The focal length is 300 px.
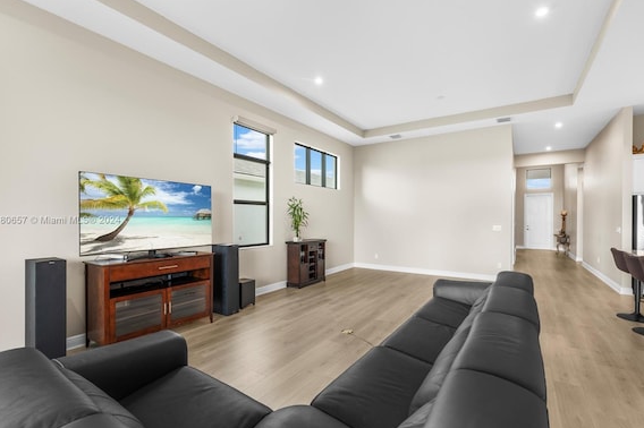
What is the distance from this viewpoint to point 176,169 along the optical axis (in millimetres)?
3871

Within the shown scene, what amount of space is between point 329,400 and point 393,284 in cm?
454

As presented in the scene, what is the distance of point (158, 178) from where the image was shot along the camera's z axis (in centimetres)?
367

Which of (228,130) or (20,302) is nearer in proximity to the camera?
(20,302)

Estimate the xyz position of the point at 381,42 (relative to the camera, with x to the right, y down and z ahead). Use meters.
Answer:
(0.67, -1.92, 3.40)

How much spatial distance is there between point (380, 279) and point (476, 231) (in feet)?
7.24

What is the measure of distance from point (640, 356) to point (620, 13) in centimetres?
305

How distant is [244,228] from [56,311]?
2.57 meters

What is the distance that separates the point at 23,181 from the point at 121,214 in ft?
2.47

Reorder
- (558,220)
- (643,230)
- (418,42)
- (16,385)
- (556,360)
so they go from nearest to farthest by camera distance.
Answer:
(16,385) → (556,360) → (418,42) → (643,230) → (558,220)

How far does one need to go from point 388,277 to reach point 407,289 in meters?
1.00

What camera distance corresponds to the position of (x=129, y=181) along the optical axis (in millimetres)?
3260

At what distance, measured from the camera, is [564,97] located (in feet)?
15.3

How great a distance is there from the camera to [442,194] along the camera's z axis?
6.48 m

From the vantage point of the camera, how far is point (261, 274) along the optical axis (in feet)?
16.5

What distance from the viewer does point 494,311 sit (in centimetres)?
132

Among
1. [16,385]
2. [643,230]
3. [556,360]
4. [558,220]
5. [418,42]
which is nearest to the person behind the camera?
[16,385]

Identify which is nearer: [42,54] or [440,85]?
[42,54]

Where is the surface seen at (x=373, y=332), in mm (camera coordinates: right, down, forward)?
(580, 1323, 3316)

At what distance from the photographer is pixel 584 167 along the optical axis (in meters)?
7.73

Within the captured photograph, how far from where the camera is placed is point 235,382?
2373mm

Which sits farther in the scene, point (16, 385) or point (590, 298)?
point (590, 298)

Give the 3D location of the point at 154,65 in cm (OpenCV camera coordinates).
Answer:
(-192, -171, 364)
